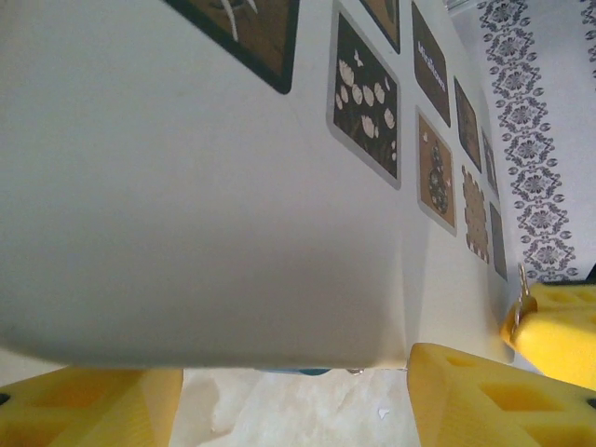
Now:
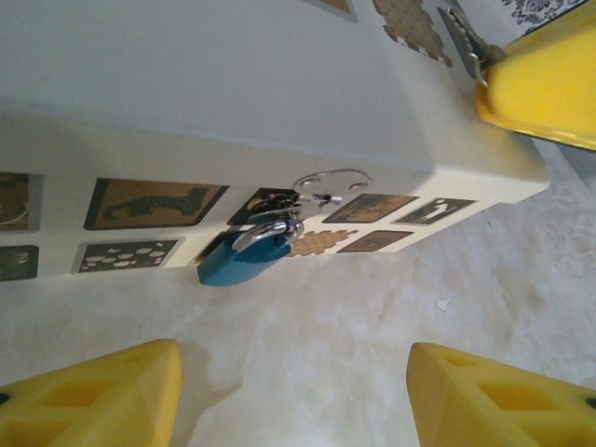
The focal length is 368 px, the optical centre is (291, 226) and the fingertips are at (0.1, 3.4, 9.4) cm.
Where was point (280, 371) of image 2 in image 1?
[260, 429]
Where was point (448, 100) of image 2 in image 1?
[478, 301]
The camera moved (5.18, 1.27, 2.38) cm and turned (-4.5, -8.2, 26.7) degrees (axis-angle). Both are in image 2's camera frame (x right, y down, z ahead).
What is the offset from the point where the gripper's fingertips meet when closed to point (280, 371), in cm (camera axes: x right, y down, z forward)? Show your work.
In image 1: (260, 429)
Lens distortion: small
Without the rotation = (260, 429) rotated by (4.5, 8.2, -26.7) degrees = (397, 377)
Disparity in x = 397 - 280 = 117 px
Pixels from centre = 397 - 291 = 106 px
Depth = (focal length * move right - pixels from centre * move ahead) / disparity = (368 * 5.18 - 106 * 2.38) / 117 = (1906.24 - 252.28) / 117 = 1653.96 / 117 = 14.1 cm
Right of the camera = (x - centre x) * depth / focal length = (280 - 291) * 14.1 / 368 = -0.4 cm
Down from the camera = (y - centre y) * depth / focal length = (371 - 226) * 14.1 / 368 = 5.6 cm
From the fingertips = (right, down, depth) - fingertips = (-0.4, 5.6, 14.1) - (0.1, 3.4, 9.4) = (-0.5, 2.2, 4.7) cm
Between the fingers? no
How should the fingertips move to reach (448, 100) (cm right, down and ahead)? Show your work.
In image 1: (478, 301)
Lens distortion: small
Without the rotation = (478, 301) rotated by (4.5, 8.2, -26.7) degrees = (556, 165)
Disparity in x = 556 - 448 = 108 px
Pixels from centre = 556 - 291 = 265 px
Depth = (focal length * move right - pixels from centre * move ahead) / disparity = (368 * 5.18 - 265 * 2.38) / 108 = (1906.24 - 630.7) / 108 = 1275.54 / 108 = 11.8 cm
Right of the camera = (x - centre x) * depth / focal length = (448 - 291) * 11.8 / 368 = 5.0 cm
Down from the camera = (y - centre y) * depth / focal length = (100 - 226) * 11.8 / 368 = -4.0 cm
From the fingertips = (right, down, depth) - fingertips = (5.0, -4.0, 11.8) - (0.1, 3.4, 9.4) = (4.9, -7.4, 2.4) cm
Between the fingers? no
